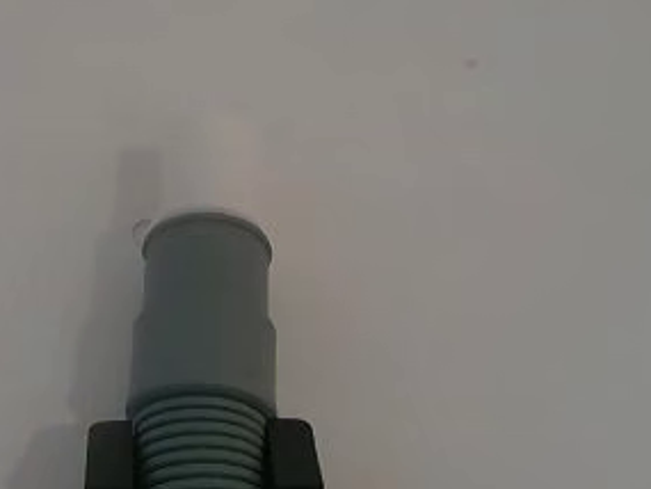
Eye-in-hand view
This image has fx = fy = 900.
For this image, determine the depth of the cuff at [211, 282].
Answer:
0.162 meters.
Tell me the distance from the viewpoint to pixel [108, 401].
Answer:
0.165 meters.
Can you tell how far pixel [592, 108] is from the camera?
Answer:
0.219 meters.
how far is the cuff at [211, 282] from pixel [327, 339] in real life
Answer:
0.029 meters.
